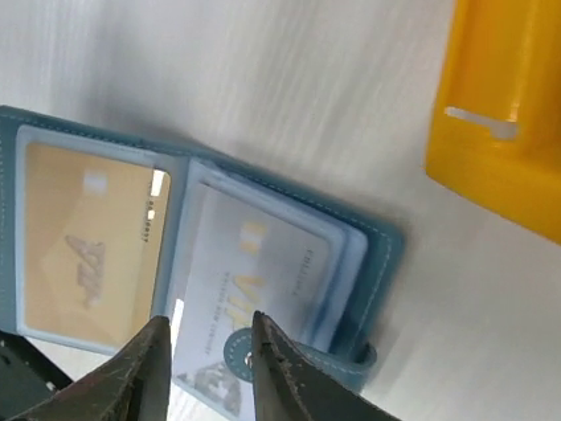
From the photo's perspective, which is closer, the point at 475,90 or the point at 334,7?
the point at 475,90

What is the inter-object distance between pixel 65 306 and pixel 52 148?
68 millimetres

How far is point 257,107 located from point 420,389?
10.8 centimetres

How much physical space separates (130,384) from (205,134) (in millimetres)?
118

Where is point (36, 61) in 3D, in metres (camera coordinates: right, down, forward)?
(-0.108, -0.066, 0.224)

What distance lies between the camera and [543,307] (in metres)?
0.149

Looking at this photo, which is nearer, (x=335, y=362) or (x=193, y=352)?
(x=335, y=362)

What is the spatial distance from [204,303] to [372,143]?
0.088 meters

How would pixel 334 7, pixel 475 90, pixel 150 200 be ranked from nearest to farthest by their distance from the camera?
pixel 475 90
pixel 334 7
pixel 150 200

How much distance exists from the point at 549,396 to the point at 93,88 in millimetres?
195

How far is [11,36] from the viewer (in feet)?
0.747

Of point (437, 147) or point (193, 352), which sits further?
point (193, 352)

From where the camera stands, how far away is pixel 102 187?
7.48 inches

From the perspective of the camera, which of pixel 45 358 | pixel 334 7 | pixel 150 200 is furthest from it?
pixel 45 358

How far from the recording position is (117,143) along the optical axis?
185mm

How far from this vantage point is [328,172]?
17.1cm

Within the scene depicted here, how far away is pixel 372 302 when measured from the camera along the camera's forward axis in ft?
0.557

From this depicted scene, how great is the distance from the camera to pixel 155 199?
0.631ft

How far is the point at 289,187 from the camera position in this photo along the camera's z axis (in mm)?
178

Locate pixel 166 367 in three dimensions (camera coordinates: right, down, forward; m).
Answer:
(-0.029, 0.039, 0.126)

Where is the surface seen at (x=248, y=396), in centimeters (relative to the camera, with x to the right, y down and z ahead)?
(-1.3, 7.4, 20.1)

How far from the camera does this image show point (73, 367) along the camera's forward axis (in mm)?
268

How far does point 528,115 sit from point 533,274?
0.062m
